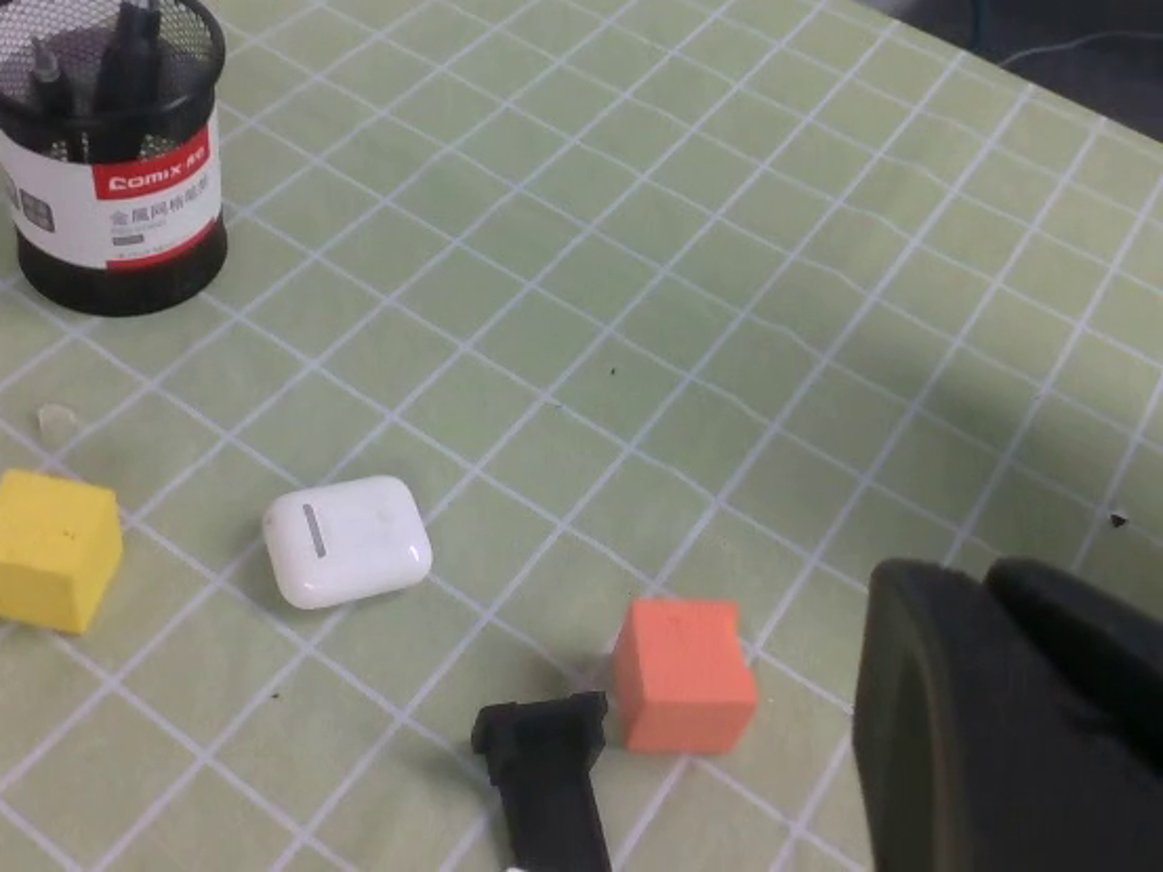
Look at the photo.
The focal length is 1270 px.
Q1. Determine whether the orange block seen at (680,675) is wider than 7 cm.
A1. no

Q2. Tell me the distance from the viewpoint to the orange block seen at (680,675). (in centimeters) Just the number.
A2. 40.3

